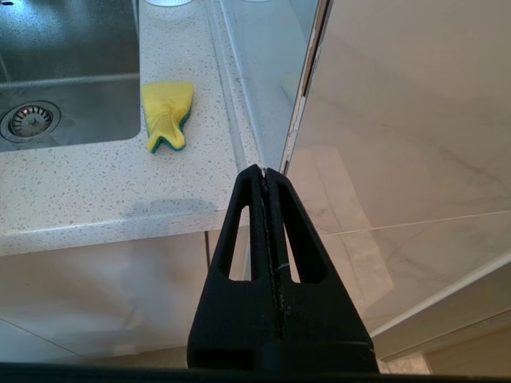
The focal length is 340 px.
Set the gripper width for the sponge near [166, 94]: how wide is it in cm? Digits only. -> 5
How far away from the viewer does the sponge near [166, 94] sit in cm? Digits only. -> 38
